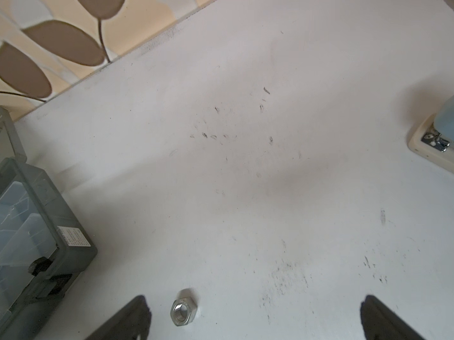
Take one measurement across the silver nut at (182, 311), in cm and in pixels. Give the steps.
Physical size ≈ 2.8 cm
Edges: (170, 311), (196, 311)
Size in the image = 196 - 170 = 26 px
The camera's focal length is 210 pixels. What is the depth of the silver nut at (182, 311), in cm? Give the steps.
Depth = focal length · physical size / size in the image = 210 · 2.8 / 26 = 22.6 cm
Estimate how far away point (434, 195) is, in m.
0.202
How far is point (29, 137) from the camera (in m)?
0.395
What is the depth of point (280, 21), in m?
0.307
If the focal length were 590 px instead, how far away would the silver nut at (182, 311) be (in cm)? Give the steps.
Depth = focal length · physical size / size in the image = 590 · 2.8 / 26 = 63.5 cm
